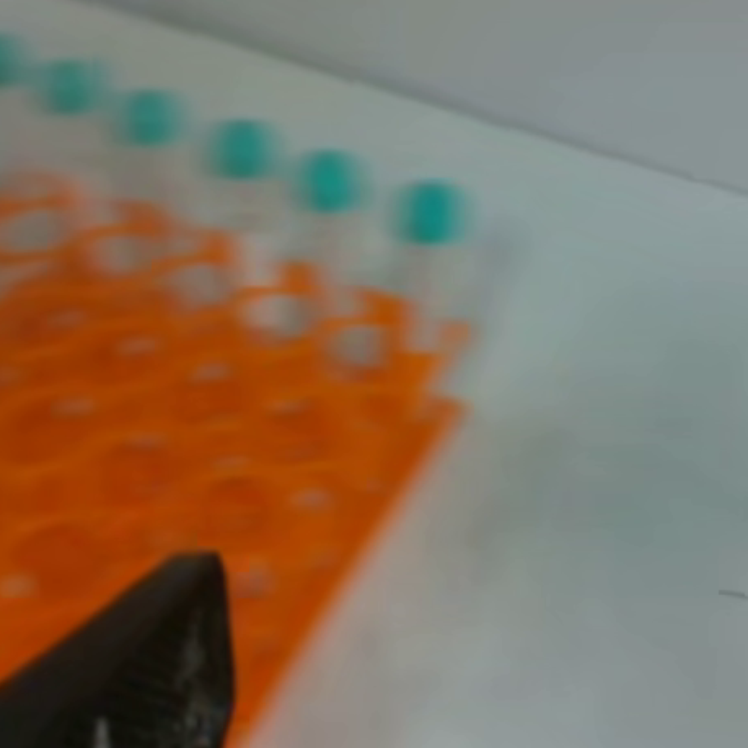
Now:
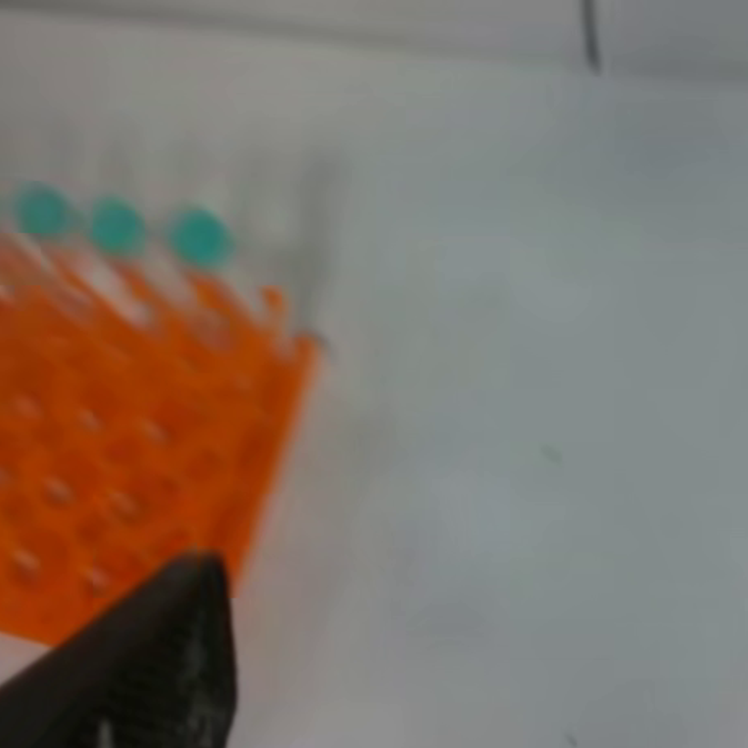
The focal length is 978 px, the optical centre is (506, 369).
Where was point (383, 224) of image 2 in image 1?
[533, 289]
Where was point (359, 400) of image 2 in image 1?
[482, 472]
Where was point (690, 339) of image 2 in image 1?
out of view
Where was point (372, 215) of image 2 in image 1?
[520, 279]
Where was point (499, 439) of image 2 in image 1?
[657, 555]
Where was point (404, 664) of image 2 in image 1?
out of view
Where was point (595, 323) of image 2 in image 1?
out of view
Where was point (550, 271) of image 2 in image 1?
[727, 378]
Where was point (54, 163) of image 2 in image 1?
[160, 151]
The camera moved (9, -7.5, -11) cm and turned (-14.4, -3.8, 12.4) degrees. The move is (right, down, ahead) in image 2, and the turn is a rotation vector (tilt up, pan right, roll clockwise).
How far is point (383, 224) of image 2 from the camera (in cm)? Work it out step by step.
Match in image 1: (533, 289)
Lens distortion: small
Corrected for the turn = (533, 289) rotated by (14.4, 3.8, -12.4) degrees = (555, 20)
Shift in y = 20 - 224 = -204 px
Pixels from centre = 20 - 369 = -349 px
Depth = (focal length * move down - pixels from centre * move ahead) / shift = (978 * (-7.5) - (-349) * (-11)) / (-204) = (-7335 - 3839) / (-204) = -11174 / (-204) = 54.8 cm
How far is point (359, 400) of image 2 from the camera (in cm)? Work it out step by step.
Match in image 1: (482, 472)
Lens distortion: small
Corrected for the turn = (482, 472) rotated by (14.4, 3.8, -12.4) degrees = (543, 222)
Shift in x = 543 - 359 = 184 px
Pixels from centre = 543 - 506 = 37 px
Depth = (focal length * move right - pixels from centre * move ahead) / shift = (978 * 9 - 37 * (-11)) / 184 = (8802 - (-407)) / 184 = 9209 / 184 = 50.0 cm
